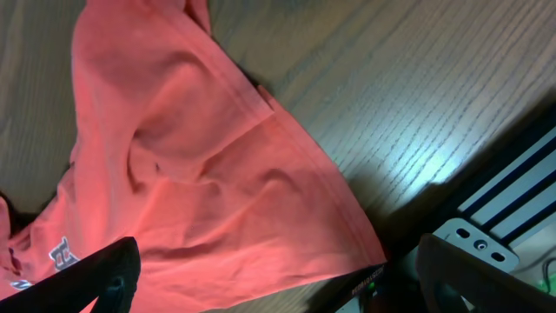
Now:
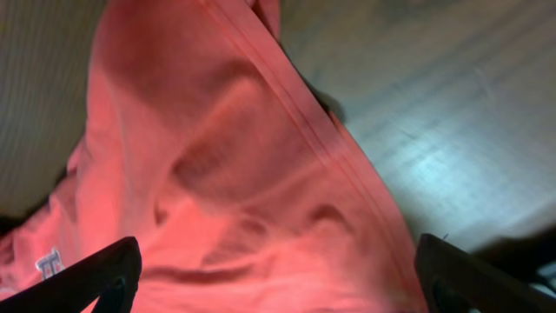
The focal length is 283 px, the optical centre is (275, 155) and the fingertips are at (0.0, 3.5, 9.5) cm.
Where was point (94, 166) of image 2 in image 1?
[83, 147]
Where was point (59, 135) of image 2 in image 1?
[63, 136]
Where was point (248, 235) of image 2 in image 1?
[215, 203]
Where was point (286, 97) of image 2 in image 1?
[222, 77]
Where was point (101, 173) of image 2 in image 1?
[89, 152]
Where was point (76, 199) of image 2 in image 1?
[74, 182]
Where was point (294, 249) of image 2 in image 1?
[257, 215]
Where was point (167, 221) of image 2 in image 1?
[143, 190]
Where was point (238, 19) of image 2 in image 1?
[176, 21]
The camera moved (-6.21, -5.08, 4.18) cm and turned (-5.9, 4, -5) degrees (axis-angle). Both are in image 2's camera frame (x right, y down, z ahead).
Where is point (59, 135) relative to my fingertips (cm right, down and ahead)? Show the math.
Match in image 1: (63, 136)
Lens distortion: small
With the camera's turn undone = (63, 136) rotated by (5.9, -4, 5) degrees = (31, 84)
Parallax in y = 84 - 135 = -51 px
Pixels from centre = 84 - 155 = -71 px
Depth = (focal length * move down - pixels from centre * move ahead) / parallax = (283 * (-5.08) - (-71) * 4.18) / (-51) = (-1437.64 - (-296.78)) / (-51) = -1140.86 / (-51) = 22.4 cm
Right of the camera ~ -17.3 cm
Down from the camera ~ -1.6 cm
From the fingertips = (right, down, depth) - fingertips = (-17.3, -1.6, 22.4) - (0.0, 3.5, 9.5) = (-17.3, -5.1, 12.9) cm
Is that point where the fingertips would close? no
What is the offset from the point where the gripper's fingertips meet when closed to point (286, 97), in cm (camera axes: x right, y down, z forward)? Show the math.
Match in image 1: (222, 77)
Lens distortion: small
With the camera's turn undone = (222, 77) rotated by (5.9, -4, 5) degrees = (208, 38)
Parallax in x = 208 - 286 = -78 px
Pixels from centre = 208 - 275 = -67 px
Depth = (focal length * move right - pixels from centre * move ahead) / parallax = (283 * (-6.21) - (-67) * 4.18) / (-78) = (-1757.43 - (-280.06)) / (-78) = -1477.37 / (-78) = 18.9 cm
Right of the camera = (x - centre x) * depth / focal length = (286 - 275) * 18.9 / 283 = 0.7 cm
Down from the camera = (y - centre y) * depth / focal length = (97 - 155) * 18.9 / 283 = -3.9 cm
From the fingertips = (right, down, depth) - fingertips = (0.7, -3.9, 18.9) - (0.0, 3.5, 9.5) = (0.7, -7.4, 9.4) cm
Is that point where the fingertips would close? no
